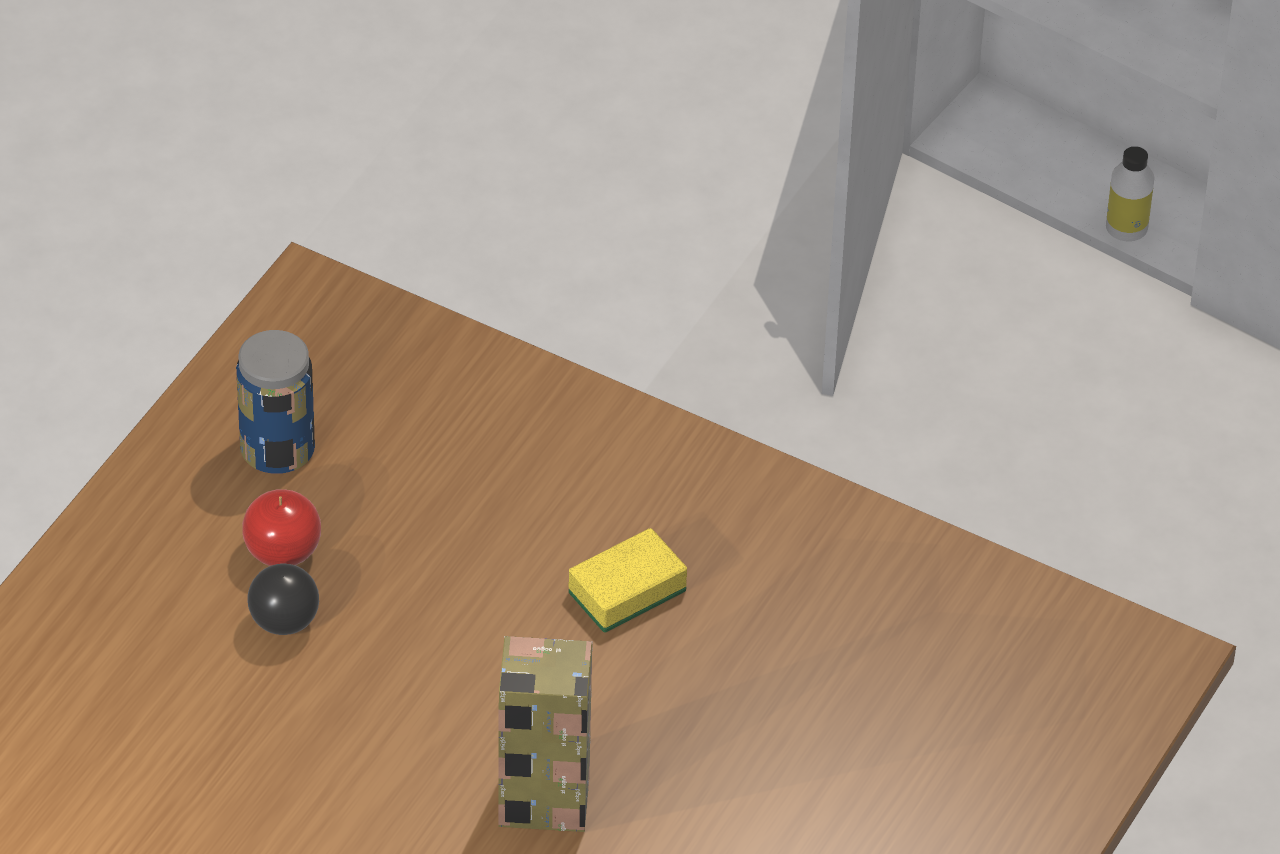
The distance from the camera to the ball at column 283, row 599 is 5.06 m.
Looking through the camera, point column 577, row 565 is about 5.12 m away.
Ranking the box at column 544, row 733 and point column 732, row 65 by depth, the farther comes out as point column 732, row 65.
